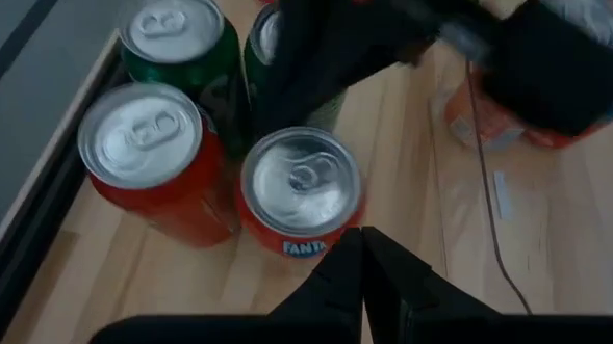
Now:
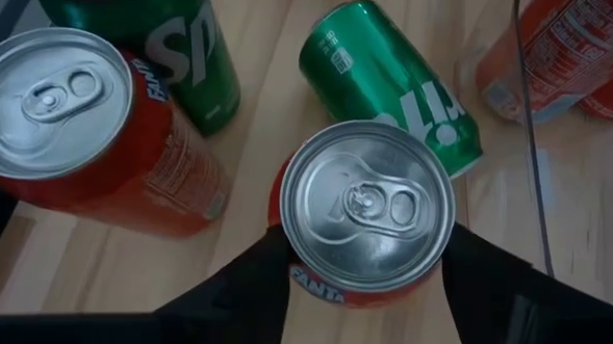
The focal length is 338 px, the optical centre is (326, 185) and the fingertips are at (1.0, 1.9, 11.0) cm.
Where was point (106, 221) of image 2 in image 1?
[164, 226]
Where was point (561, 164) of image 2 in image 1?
[515, 184]
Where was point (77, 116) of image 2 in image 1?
[161, 145]
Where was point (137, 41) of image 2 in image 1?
[195, 91]
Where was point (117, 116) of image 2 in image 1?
[189, 146]
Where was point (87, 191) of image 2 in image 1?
[162, 199]
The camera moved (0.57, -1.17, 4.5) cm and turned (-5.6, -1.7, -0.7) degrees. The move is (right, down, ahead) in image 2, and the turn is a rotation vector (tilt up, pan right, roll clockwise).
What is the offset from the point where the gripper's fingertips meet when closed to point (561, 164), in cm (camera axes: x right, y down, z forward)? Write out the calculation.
Same point in image 1: (515, 184)
Lens distortion: small
Corrected for the turn = (515, 184) rotated by (5.6, 1.7, 0.7) degrees = (530, 153)
Shift in x = 530 − 561 = -31 px
Pixels from centre = 530 − 326 = 204 px
Depth = (focal length × move right − pixels from centre × move ahead) / shift = (338 × 0.57 − 204 × 4.5) / (-31) = (192.66 − 918) / (-31) = -725.34 / (-31) = 23.4 cm
Right of the camera ≈ 16.5 cm
Down from the camera ≈ -1.4 cm
Offset = (right, down, depth) − fingertips = (16.5, -1.4, 23.4) − (1.0, 1.9, 11.0) = (15.5, -3.3, 12.4) cm
Between the fingers? no
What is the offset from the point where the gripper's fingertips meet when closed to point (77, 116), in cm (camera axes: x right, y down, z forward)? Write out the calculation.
Same point in image 1: (161, 145)
Lens distortion: small
Corrected for the turn = (161, 145) rotated by (5.6, 1.7, 0.7) degrees = (171, 110)
Shift in x = 171 − 77 = 94 px
Pixels from centre = 171 − 326 = -155 px
Depth = (focal length × move right − pixels from centre × move ahead) / shift = (338 × 0.57 − (-155) × 4.5) / 94 = (192.66 − (-697.5)) / 94 = 890.16 / 94 = 9.5 cm
Right of the camera = (x − centre x) × depth / focal length = (77 − 326) × 9.5 / 338 = -7.0 cm
Down from the camera = (y − centre y) × depth / focal length = (116 − 185) × 9.5 / 338 = -1.9 cm
Offset = (right, down, depth) − fingertips = (-7.0, -1.9, 9.5) − (1.0, 1.9, 11.0) = (-8.0, -3.8, -1.5) cm
Between the fingers? no
